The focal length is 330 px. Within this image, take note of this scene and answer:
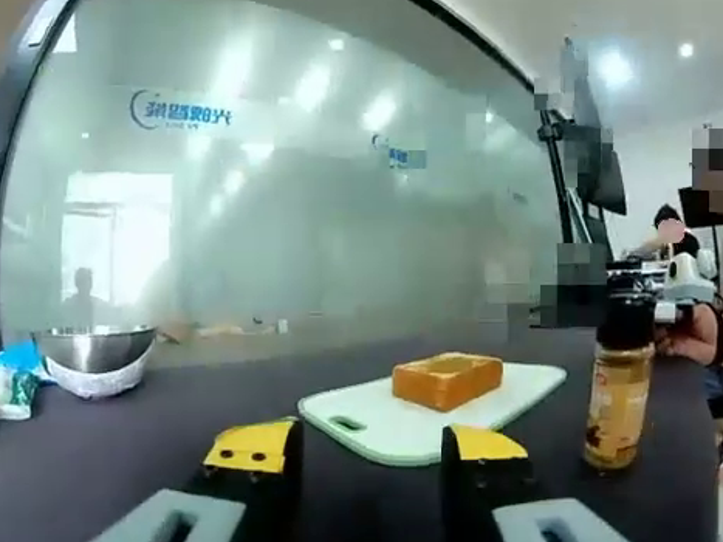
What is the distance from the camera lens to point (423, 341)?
720mm

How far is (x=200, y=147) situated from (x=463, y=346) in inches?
26.67

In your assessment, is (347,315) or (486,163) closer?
(347,315)

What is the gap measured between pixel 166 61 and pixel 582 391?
0.94 meters

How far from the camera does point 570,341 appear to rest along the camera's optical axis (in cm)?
51.3

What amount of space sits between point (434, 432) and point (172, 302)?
0.53 metres

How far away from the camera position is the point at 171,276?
54.9 centimetres

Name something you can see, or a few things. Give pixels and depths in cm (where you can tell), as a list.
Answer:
- bottle [618,387]: 12.8 cm
- frosted glass wall [293,191]

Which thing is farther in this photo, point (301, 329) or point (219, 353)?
point (301, 329)

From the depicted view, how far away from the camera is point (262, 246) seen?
675 mm

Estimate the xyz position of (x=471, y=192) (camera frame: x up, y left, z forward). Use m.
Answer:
(0.304, -0.421, 1.189)

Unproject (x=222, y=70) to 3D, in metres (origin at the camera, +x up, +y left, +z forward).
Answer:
(0.479, 0.328, 0.619)

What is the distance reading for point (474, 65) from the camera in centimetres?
138.4

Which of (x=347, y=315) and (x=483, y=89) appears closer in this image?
(x=347, y=315)

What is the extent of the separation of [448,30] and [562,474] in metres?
1.81

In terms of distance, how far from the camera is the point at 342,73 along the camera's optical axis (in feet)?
2.78

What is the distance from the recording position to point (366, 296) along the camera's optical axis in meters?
0.84

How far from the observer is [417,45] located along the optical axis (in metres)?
1.10
